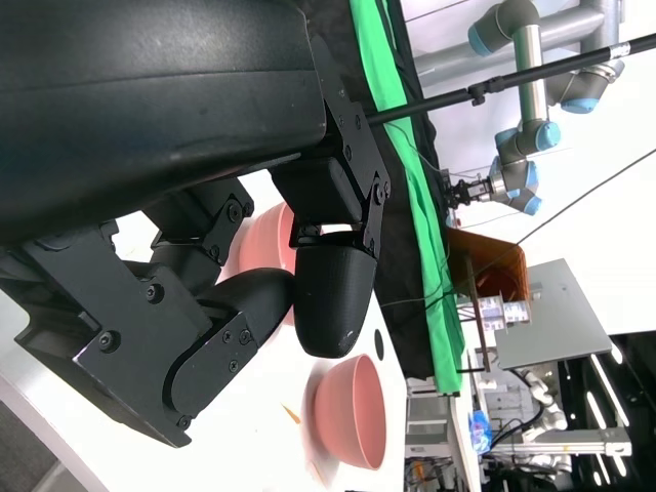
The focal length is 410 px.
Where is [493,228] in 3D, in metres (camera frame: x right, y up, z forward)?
(0.746, 0.085, 1.892)

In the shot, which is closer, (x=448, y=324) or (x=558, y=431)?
(x=448, y=324)

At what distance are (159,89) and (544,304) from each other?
1.697m

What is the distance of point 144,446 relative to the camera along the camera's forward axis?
8.83 inches

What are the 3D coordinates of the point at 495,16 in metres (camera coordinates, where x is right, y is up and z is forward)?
(0.520, 0.737, 1.291)

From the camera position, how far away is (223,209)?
130mm

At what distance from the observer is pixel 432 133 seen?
4.407 ft

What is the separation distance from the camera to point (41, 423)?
0.176 meters

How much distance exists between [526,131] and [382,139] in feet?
1.717

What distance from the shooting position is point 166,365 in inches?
3.39

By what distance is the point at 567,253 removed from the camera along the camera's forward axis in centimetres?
193.2

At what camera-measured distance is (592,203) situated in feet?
6.017

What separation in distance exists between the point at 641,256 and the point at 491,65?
1144mm

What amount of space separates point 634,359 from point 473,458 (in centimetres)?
362.6

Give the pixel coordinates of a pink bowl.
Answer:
[354,411]

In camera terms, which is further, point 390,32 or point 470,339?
point 470,339

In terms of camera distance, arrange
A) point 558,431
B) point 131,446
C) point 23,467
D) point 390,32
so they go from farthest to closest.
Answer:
point 558,431, point 390,32, point 23,467, point 131,446

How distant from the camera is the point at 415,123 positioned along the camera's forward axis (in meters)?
1.133
